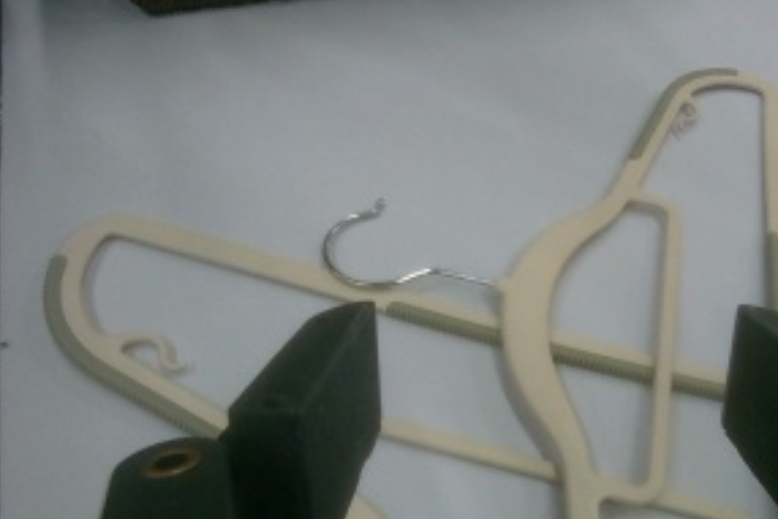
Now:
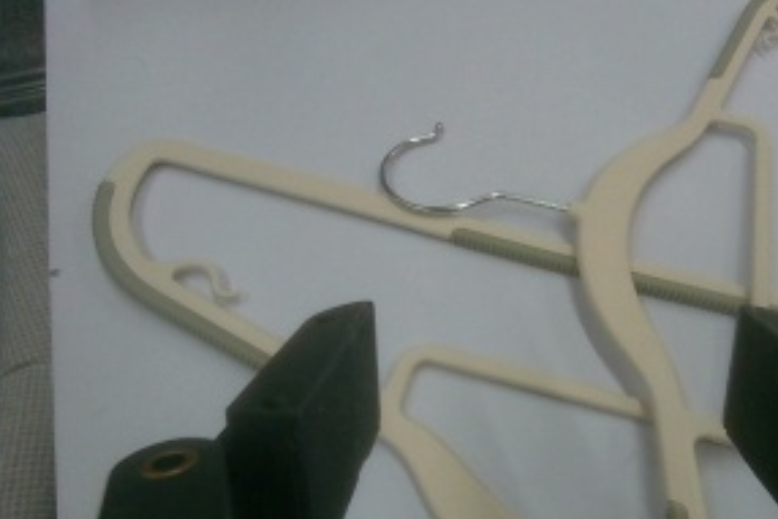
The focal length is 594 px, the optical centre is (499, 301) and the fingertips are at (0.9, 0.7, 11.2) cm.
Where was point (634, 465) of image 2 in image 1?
out of view
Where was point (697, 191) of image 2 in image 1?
[613, 266]
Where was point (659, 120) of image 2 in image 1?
[581, 199]
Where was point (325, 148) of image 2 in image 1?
[271, 223]
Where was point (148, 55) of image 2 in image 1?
[104, 128]
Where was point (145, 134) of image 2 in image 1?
[99, 208]
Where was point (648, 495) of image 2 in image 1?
out of view
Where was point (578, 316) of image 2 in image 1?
[500, 384]
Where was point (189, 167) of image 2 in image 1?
[140, 240]
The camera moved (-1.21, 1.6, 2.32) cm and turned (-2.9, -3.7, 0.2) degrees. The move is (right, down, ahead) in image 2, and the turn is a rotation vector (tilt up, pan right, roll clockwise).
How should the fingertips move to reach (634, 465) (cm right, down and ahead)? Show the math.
Same point in image 1: out of view, so can't triangulate
Depth by eye ≈ 18.3 cm
Right of the camera = (x - centre x) * depth / focal length = (634 - 499) * 18.3 / 594 = 4.2 cm
Down from the camera = (y - centre y) * depth / focal length = (465 - 301) * 18.3 / 594 = 5.1 cm
From the fingertips = (right, down, depth) - fingertips = (4.2, 5.1, 18.3) - (0.9, 0.7, 11.2) = (3.3, 4.4, 7.1) cm
Between the fingers? no
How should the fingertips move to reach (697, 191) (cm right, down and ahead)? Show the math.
Same point in image 1: (613, 266)
Lens distortion: small
Without the rotation = (613, 266) rotated by (2.9, 3.7, -0.2) degrees = (654, 234)
Disparity in x = 654 - 697 = -43 px
Pixels from centre = 654 - 499 = 155 px
Depth = (focal length * move right - pixels from centre * move ahead) / disparity = (594 * (-1.21) - 155 * 2.32) / (-43) = (-718.74 - 359.6) / (-43) = -1078.34 / (-43) = 25.1 cm
Right of the camera = (x - centre x) * depth / focal length = (697 - 499) * 25.1 / 594 = 8.4 cm
Down from the camera = (y - centre y) * depth / focal length = (191 - 301) * 25.1 / 594 = -4.6 cm
From the fingertips = (right, down, depth) - fingertips = (8.4, -4.6, 25.1) - (0.9, 0.7, 11.2) = (7.5, -5.3, 13.9) cm
Between the fingers? no
